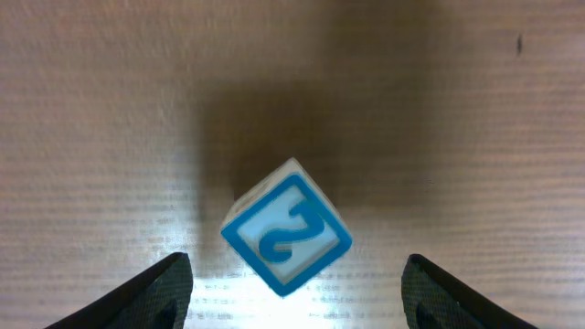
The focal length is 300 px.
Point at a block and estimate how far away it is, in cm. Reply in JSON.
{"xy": [285, 232], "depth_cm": 8.6}
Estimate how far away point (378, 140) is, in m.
0.12
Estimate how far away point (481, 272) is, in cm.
12.6
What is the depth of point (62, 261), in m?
0.12
